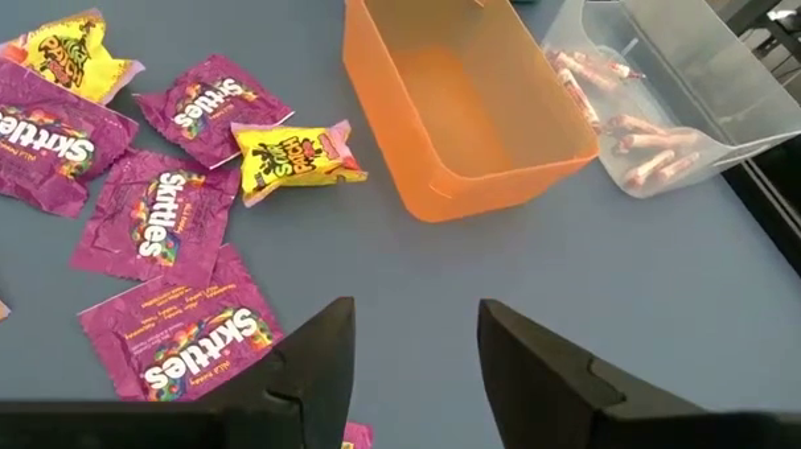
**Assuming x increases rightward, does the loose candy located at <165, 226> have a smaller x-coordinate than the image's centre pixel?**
Yes

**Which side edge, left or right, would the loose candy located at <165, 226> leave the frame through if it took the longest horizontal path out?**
Right

